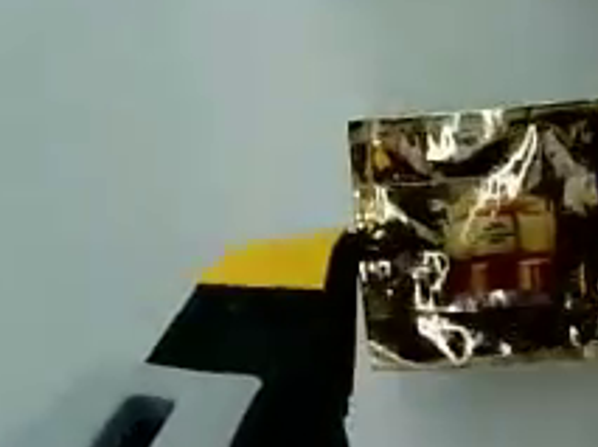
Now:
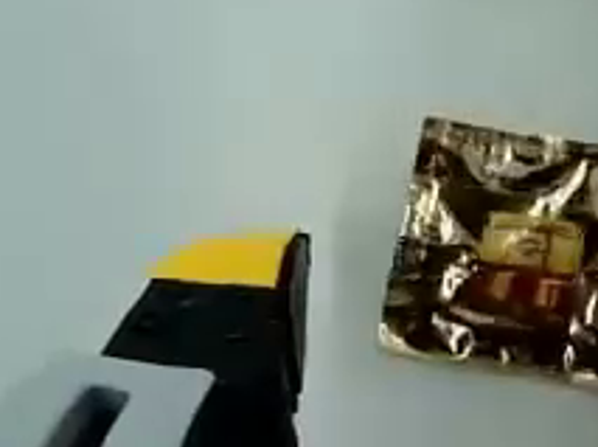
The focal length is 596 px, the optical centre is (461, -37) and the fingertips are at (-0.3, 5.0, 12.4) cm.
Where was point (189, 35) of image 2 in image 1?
[138, 100]
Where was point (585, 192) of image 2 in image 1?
[542, 159]
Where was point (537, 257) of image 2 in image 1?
[508, 241]
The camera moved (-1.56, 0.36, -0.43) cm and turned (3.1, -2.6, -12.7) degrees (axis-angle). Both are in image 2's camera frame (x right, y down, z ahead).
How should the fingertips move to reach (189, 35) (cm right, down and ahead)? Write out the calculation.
Same point in image 1: (138, 100)
Lens distortion: too large to triangulate
Estimated depth ≈ 15.4 cm
Right of the camera ≈ -7.6 cm
Down from the camera ≈ 2.0 cm
Offset = (right, down, depth) - fingertips = (-7.6, 2.0, 15.4) - (-0.3, 5.0, 12.4) = (-7.3, -3.0, 3.0) cm
Between the fingers? no
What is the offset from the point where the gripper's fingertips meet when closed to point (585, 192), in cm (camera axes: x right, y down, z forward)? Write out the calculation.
Same point in image 1: (542, 159)
Lens distortion: too large to triangulate
Estimated depth ≈ 13.6 cm
Right of the camera ≈ 3.0 cm
Down from the camera ≈ 5.6 cm
Offset = (right, down, depth) - fingertips = (3.0, 5.6, 13.6) - (-0.3, 5.0, 12.4) = (3.3, 0.6, 1.2) cm
Between the fingers? maybe
